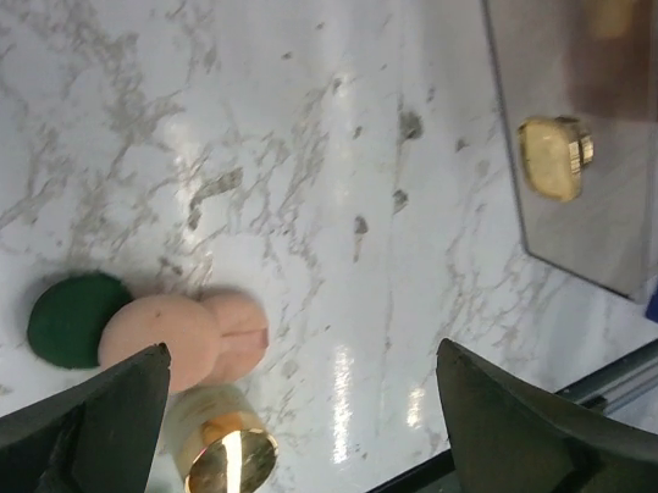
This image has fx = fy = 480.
Does the gold-lidded jar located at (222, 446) have to move left or right to be centred horizontally in the picture? Right
For the green disc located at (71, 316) to end up at the gold-lidded jar, does it shift right or left? Right
Is the green disc too wide for the fingers, given they open to 7 cm? Yes or no? No
To reach the gold-lidded jar, which vertical direction in the picture must the green disc travel? Down
